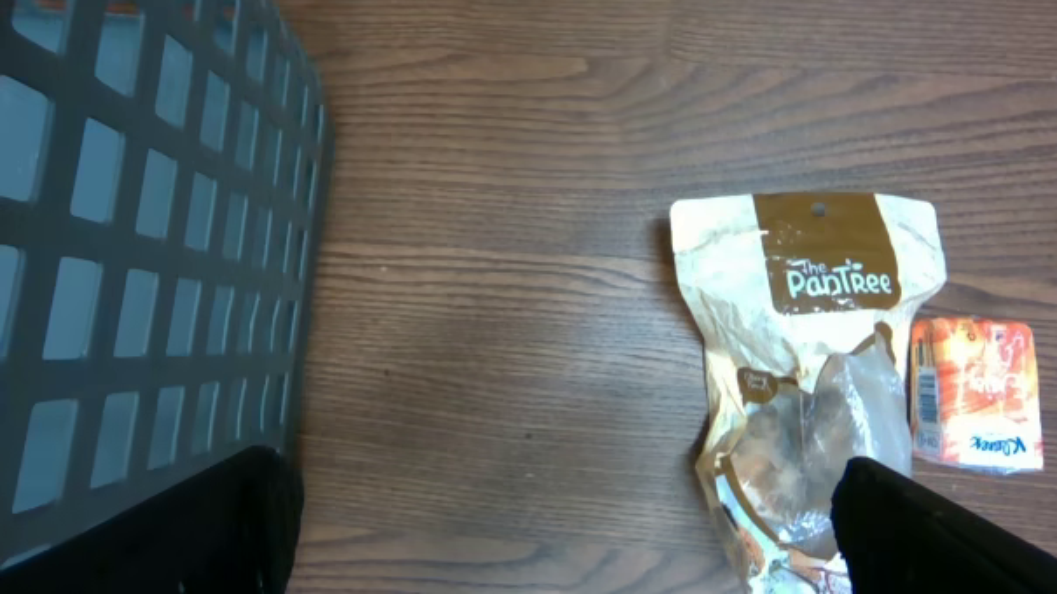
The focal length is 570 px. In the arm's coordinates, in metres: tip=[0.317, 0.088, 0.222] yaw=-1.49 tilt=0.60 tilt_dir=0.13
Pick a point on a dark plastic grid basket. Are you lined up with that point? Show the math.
Dark plastic grid basket: pixel (168, 131)
Where the gripper would land if it went straight down: (571, 398)
Gap right in the picture ≈ -0.124 m
Gap up in the picture ≈ 0.090 m
Picture right, in the arm's axes = (cos(yaw), sin(yaw)) = (cos(-1.49), sin(-1.49)) = (0.081, -0.997)
Picture up, in the arm's axes = (-sin(yaw), cos(yaw)) = (0.997, 0.081)
Move = gap right · picture right + gap up · picture up = -0.124 · (0.081, -0.997) + 0.090 · (0.997, 0.081) = (0.080, 0.131) m
New position = tip + move = (0.317, 0.088) + (0.080, 0.131) = (0.397, 0.219) m
Length of the move = √(0.080² + 0.131²) = 0.153 m
Lined up (within 0.02 m)? 0.153 ≥ 0.02, so no
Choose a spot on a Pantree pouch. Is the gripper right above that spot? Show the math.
Pantree pouch: pixel (809, 269)
Where the gripper would land if it went straight down: (571, 398)
Gap right in the picture ≈ 0.119 m
Gap up in the picture ≈ 0.068 m
Picture right, in the arm's axes = (cos(yaw), sin(yaw)) = (cos(-1.49), sin(-1.49)) = (0.081, -0.997)
Picture up, in the arm's axes = (-sin(yaw), cos(yaw)) = (0.997, 0.081)
Move = gap right · picture right + gap up · picture up = 0.119 · (0.081, -0.997) + 0.068 · (0.997, 0.081) = (0.077, -0.113) m
New position = tip + move = (0.317, 0.088) + (0.077, -0.113) = (0.394, -0.025) m
Length of the move = √(0.077² + (-0.113)²) = 0.137 m
Lined up (within 0.02 m)? 0.137 ≥ 0.02, so no
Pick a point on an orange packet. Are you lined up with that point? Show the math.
Orange packet: pixel (972, 378)
Where the gripper would land if it went straight down: (571, 398)
Gap right in the picture ≈ 0.208 m
Gap up in the picture ≈ 0.014 m
Picture right, in the arm's axes = (cos(yaw), sin(yaw)) = (cos(-1.49), sin(-1.49)) = (0.081, -0.997)
Picture up, in the arm's axes = (-sin(yaw), cos(yaw)) = (0.997, 0.081)
Move = gap right · picture right + gap up · picture up = 0.208 · (0.081, -0.997) + 0.014 · (0.997, 0.081) = (0.031, -0.206) m
New position = tip + move = (0.317, 0.088) + (0.031, -0.206) = (0.348, -0.118) m
Length of the move = √(0.031² + (-0.206)²) = 0.208 m
Lined up (within 0.02 m)? 0.208 ≥ 0.02, so no
